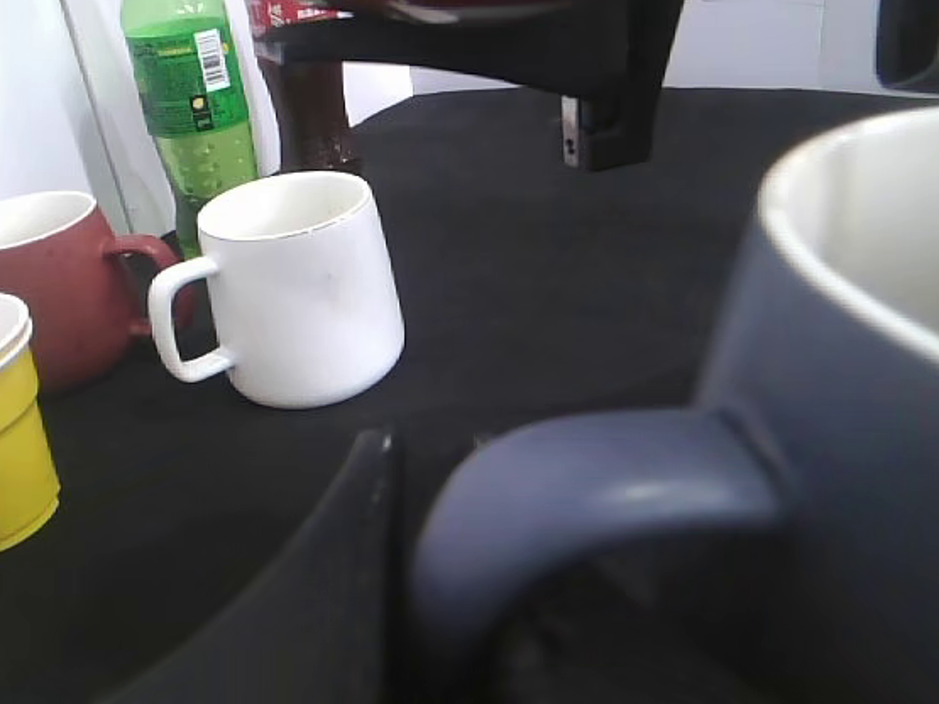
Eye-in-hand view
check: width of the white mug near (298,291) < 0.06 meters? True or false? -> false
